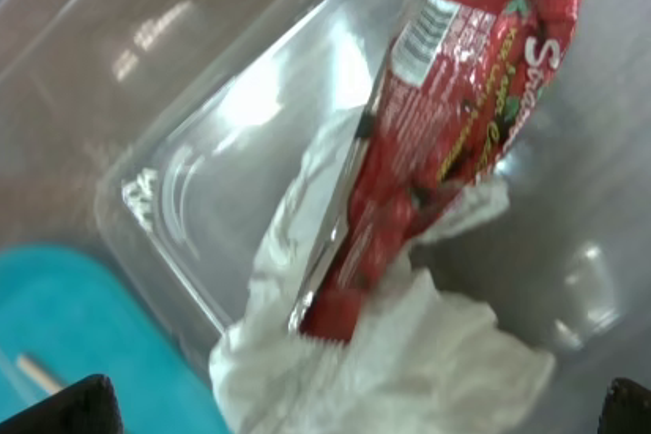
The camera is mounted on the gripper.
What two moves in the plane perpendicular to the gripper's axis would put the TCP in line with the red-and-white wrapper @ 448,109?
The in-plane displacement from the gripper axis to the red-and-white wrapper @ 448,109 amounts to 1.1 in to the right and 1.5 in up.

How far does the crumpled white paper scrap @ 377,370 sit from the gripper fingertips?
Something like 2.7 in.

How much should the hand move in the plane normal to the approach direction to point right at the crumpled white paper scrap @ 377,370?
It's 0.3 in to the right and 1.6 in down in the gripper's frame.

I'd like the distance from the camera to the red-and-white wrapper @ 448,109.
Roughly 6.0 in.

